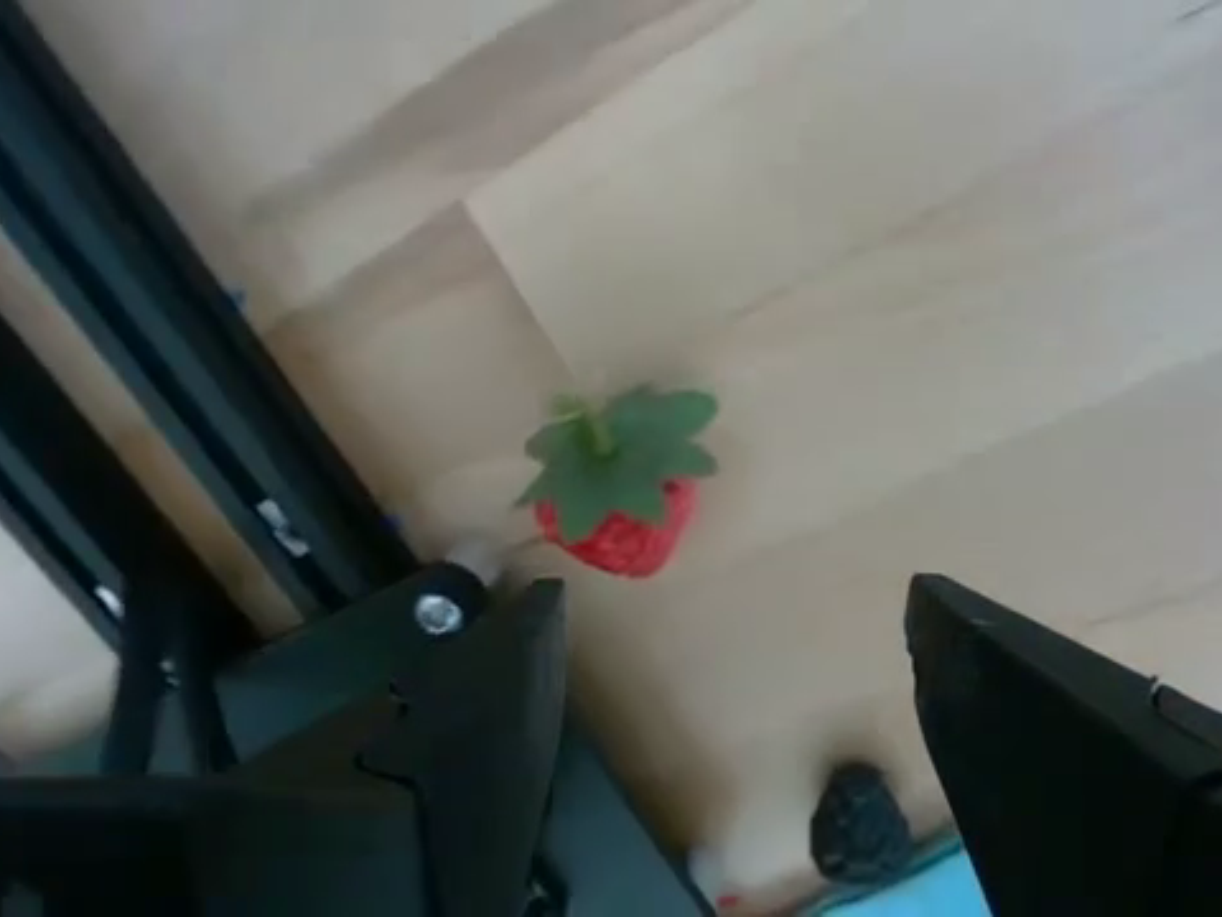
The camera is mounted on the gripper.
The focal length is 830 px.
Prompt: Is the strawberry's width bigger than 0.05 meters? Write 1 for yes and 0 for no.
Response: 0

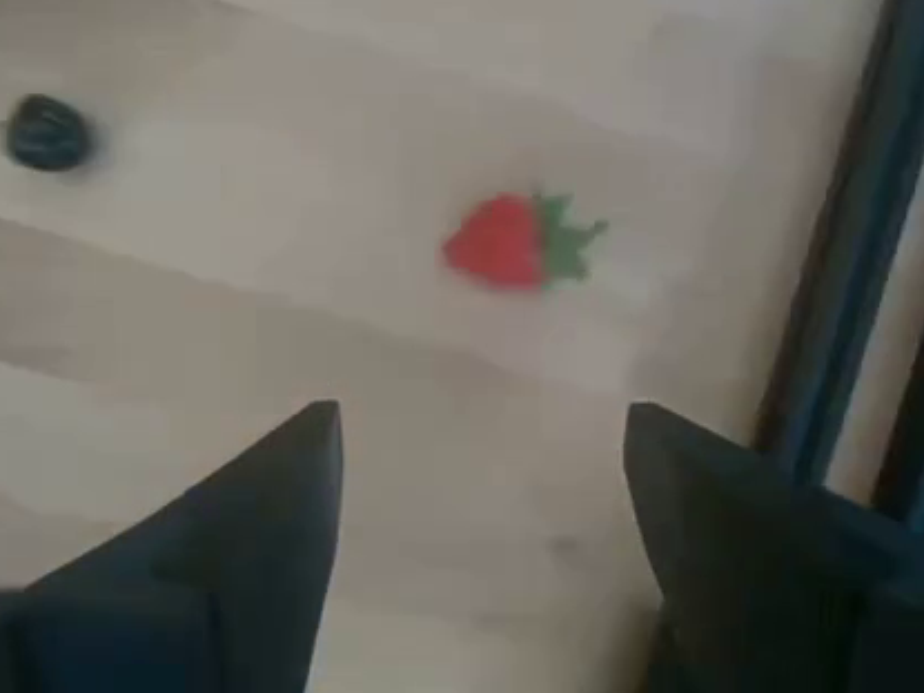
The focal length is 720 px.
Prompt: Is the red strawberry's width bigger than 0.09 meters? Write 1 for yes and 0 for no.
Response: 0

